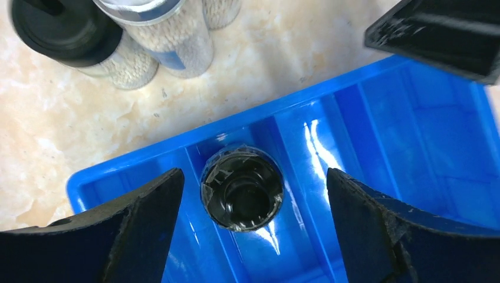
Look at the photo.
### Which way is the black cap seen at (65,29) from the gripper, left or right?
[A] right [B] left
[B] left

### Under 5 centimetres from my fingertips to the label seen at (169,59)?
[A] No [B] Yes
[A] No

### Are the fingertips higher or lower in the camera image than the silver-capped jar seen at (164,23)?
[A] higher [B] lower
[B] lower

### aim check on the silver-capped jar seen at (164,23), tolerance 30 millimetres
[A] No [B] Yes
[A] No

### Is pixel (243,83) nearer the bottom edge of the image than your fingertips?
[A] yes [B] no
[B] no

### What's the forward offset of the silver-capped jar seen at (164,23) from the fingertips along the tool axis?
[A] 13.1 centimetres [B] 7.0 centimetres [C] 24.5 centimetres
[B] 7.0 centimetres

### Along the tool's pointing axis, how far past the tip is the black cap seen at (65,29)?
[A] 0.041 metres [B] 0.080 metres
[B] 0.080 metres

